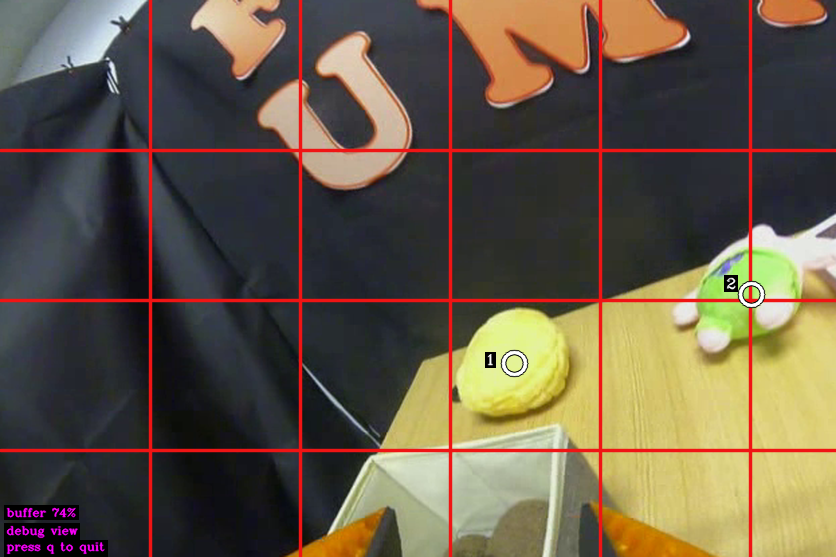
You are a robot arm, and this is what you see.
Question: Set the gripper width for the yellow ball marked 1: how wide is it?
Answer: Around 13.8 cm, I'd say.

